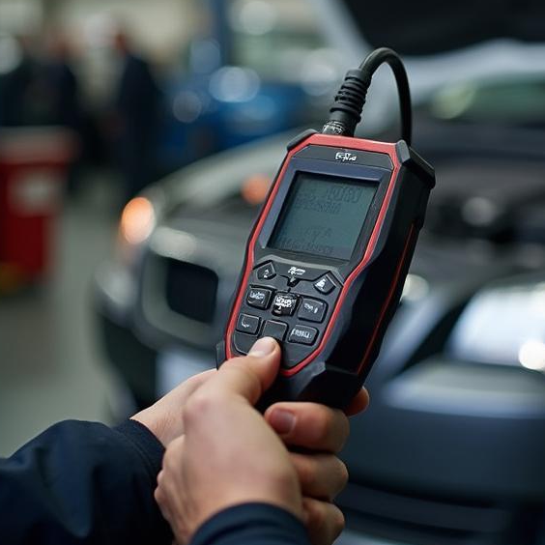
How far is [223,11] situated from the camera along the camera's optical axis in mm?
7581

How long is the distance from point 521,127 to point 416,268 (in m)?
1.01

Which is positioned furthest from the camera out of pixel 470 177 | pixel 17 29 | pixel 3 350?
pixel 17 29

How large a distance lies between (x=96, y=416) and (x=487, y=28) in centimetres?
165

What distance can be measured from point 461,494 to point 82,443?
1.23m

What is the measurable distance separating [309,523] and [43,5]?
19.1 metres

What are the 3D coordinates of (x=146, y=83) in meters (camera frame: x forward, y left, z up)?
(8.05, 1.01, 1.51)

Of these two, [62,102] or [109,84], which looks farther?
[109,84]

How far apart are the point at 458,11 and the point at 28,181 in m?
2.88

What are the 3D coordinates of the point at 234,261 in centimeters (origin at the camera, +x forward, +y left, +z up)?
(216, 8, 2)

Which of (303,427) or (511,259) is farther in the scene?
(511,259)

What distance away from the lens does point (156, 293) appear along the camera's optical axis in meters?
2.38

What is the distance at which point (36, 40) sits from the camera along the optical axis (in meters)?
12.2

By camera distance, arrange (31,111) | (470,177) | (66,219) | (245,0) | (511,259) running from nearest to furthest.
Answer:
1. (511,259)
2. (470,177)
3. (66,219)
4. (31,111)
5. (245,0)

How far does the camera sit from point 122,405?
8.00 feet

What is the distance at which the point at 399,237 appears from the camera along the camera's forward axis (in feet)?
2.38

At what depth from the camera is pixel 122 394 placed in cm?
244

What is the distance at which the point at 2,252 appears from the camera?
16.6 feet

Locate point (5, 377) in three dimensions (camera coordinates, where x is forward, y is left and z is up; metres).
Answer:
(3.53, 0.93, -0.37)

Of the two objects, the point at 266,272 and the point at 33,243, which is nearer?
the point at 266,272

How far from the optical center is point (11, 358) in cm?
380

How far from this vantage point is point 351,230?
75cm

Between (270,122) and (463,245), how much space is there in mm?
7940
